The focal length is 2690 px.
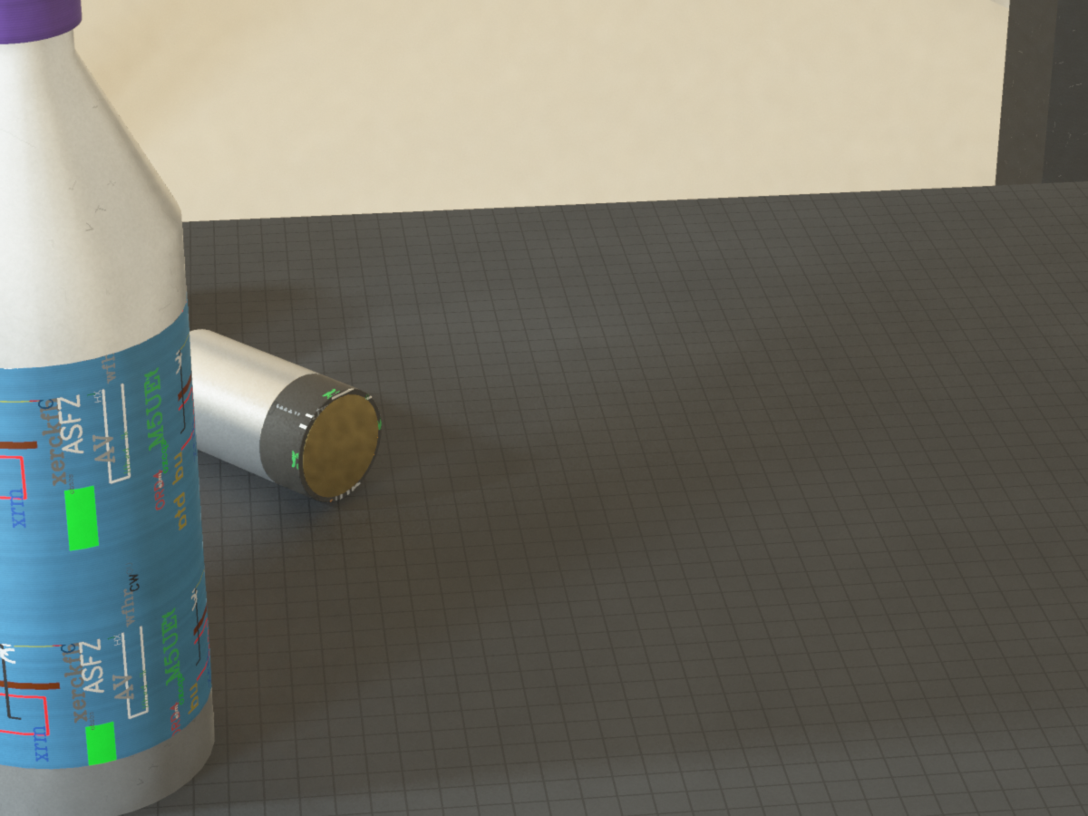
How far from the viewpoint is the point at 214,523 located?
2.416 ft

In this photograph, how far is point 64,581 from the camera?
58.2cm

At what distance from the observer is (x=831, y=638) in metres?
0.68

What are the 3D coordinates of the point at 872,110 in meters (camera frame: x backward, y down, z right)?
(-3.285, -0.364, 0.402)

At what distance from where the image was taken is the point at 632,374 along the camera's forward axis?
82.2cm

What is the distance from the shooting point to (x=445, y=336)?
84.6 centimetres

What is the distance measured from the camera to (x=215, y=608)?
69.5 centimetres

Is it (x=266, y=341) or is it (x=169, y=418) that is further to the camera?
(x=266, y=341)

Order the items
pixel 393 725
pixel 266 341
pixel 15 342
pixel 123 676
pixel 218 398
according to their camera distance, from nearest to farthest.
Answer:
1. pixel 15 342
2. pixel 123 676
3. pixel 393 725
4. pixel 218 398
5. pixel 266 341

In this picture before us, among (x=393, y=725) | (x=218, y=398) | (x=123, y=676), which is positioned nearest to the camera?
(x=123, y=676)

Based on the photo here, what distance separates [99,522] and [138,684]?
4.4 cm

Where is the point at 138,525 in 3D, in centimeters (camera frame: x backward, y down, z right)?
(-58.6, 2.6, -8.8)

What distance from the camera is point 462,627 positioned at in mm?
687

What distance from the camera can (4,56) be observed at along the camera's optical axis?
0.55 meters

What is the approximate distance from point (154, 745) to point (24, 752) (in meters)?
0.03

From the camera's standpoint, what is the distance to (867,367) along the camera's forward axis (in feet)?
2.71

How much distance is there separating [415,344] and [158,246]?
0.28m

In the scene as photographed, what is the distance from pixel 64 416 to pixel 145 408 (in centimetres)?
1.9

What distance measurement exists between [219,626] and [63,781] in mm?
91

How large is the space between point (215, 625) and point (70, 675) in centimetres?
9.8

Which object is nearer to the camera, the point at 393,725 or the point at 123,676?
the point at 123,676

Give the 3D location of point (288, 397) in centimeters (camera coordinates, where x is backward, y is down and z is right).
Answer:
(-73.7, -0.3, -7.0)

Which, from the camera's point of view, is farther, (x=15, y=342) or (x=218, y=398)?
(x=218, y=398)
